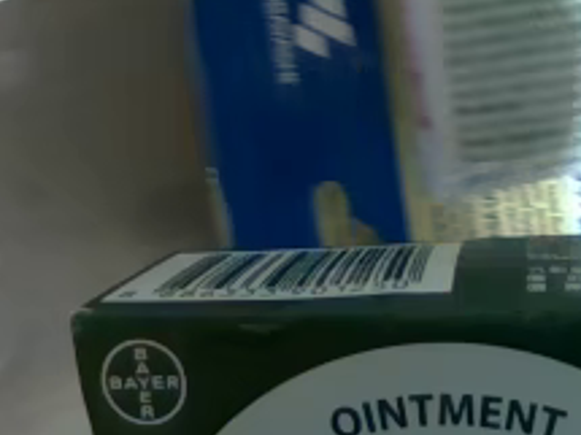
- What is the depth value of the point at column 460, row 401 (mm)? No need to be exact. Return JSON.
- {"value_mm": 67}
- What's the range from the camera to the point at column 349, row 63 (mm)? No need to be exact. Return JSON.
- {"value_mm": 138}
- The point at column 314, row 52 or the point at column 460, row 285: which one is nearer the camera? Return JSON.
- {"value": "point at column 460, row 285"}
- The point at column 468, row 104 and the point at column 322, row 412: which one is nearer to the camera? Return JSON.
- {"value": "point at column 322, row 412"}
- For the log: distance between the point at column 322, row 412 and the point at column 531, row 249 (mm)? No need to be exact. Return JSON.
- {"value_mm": 29}
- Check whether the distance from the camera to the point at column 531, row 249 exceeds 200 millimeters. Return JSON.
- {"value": false}
